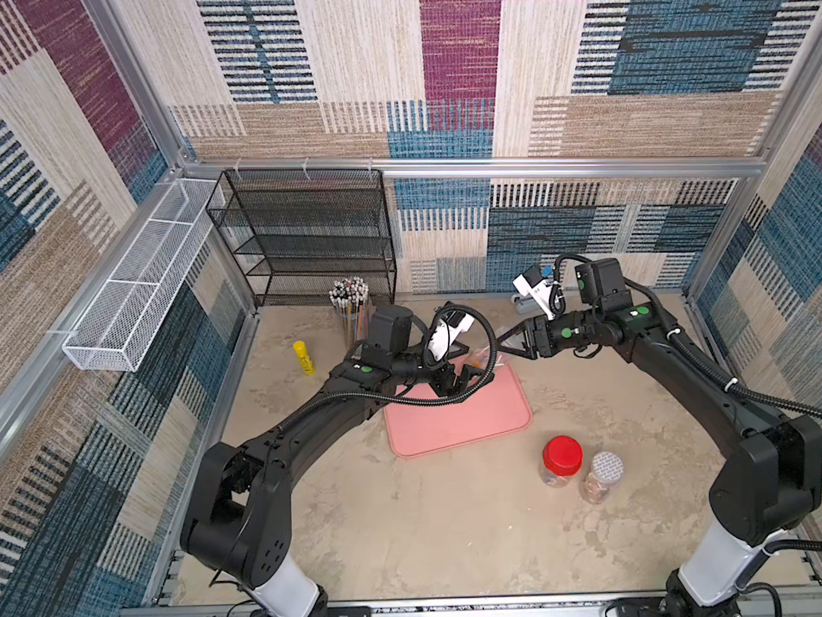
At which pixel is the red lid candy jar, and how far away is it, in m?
(563, 455), 0.851 m
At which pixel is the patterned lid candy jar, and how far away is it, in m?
(607, 468), 0.805 m
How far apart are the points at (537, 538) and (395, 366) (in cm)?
43.2
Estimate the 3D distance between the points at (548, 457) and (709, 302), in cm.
69.0
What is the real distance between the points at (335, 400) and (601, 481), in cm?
49.2
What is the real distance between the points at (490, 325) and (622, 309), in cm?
20.4
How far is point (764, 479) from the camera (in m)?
0.460
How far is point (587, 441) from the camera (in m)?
0.968
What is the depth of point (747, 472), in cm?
46.3
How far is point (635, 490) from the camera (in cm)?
89.9
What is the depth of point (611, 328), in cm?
62.7
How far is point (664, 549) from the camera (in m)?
0.833
